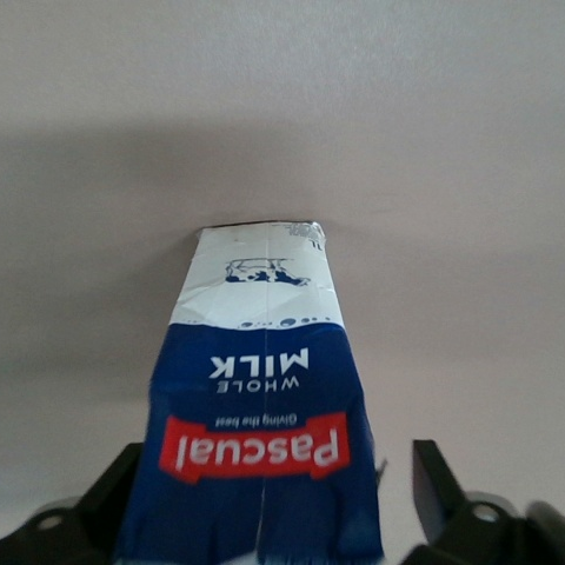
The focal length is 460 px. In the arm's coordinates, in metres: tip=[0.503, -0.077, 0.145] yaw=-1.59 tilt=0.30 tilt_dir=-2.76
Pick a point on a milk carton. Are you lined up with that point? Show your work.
Milk carton: at (256, 473)
Where the gripper would land: (266, 290)
Offset right in the picture ≈ -0.008 m
Offset up in the picture ≈ 0.021 m, after correcting for the viewing angle (in raw pixels, the point is below the landing spot)
Picture right, in the arm's axes = (cos(yaw), sin(yaw)) = (cos(-1.59), sin(-1.59)) = (-0.019, -1.000)
Picture up, in the arm's axes = (-sin(yaw), cos(yaw)) = (1.000, -0.019)
Move = offset right · picture right + offset up · picture up = -0.008 · (-0.019, -1.000) + 0.021 · (1.000, -0.019) = (0.021, 0.008) m
New position = tip + move = (0.503, -0.077) + (0.021, 0.008) = (0.524, -0.069) m
Distance to move = √(0.021² + 0.008²) = 0.022 m
Lined up (within 0.02 m)? 0.022 ≥ 0.02, so no
